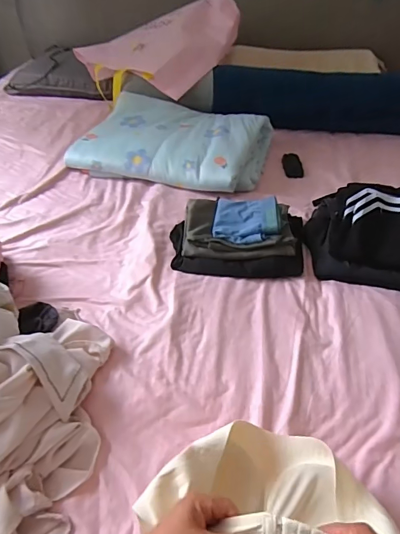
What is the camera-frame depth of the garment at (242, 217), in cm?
89.8
